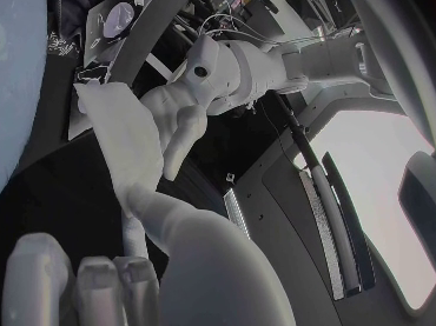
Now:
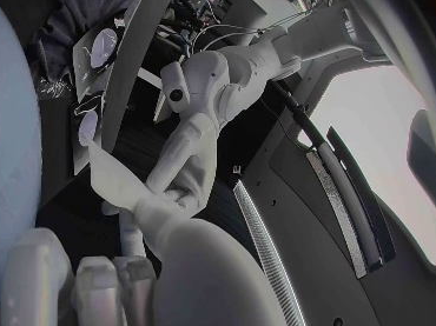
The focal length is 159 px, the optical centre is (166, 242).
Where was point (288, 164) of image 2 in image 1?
[280, 183]
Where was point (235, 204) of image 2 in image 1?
[223, 210]
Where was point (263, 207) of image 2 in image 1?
[250, 219]
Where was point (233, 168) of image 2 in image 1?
[227, 176]
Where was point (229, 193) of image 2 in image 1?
[219, 199]
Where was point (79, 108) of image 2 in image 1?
[83, 73]
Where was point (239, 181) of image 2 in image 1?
[231, 190]
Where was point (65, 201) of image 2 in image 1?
[55, 169]
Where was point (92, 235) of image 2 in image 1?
[77, 209]
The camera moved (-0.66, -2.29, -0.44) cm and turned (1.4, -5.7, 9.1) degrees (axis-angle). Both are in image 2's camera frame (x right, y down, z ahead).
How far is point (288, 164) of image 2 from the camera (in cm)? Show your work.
Same point in image 1: (280, 183)
Lens distortion: too large to triangulate
Estimated depth ≈ 165.1 cm
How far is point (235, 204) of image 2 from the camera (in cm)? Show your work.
Same point in image 1: (223, 210)
Lens distortion: too large to triangulate
Estimated depth ≈ 243.3 cm
